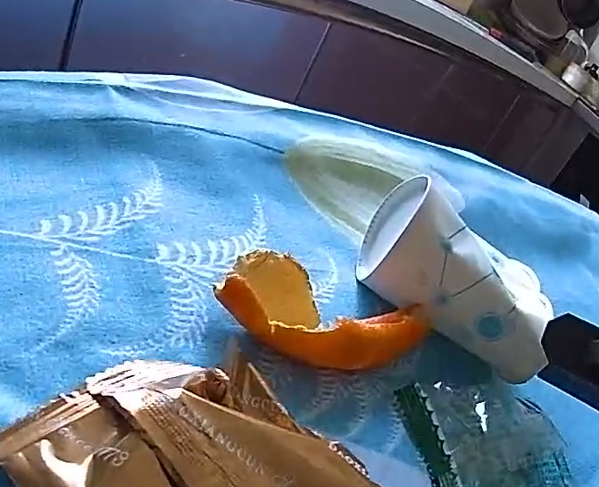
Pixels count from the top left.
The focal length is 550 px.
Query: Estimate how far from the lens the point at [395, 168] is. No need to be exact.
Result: 0.33 m.
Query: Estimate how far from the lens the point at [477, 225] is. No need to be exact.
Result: 0.35 m.
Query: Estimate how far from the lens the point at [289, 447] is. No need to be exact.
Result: 0.12 m.
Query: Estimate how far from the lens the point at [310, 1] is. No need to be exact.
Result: 0.64 m.
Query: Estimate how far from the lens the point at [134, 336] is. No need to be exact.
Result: 0.16 m.
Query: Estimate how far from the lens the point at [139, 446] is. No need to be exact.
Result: 0.11 m.
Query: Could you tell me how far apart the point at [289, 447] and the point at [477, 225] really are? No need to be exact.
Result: 0.26 m.
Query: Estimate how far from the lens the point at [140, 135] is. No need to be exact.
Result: 0.24 m.
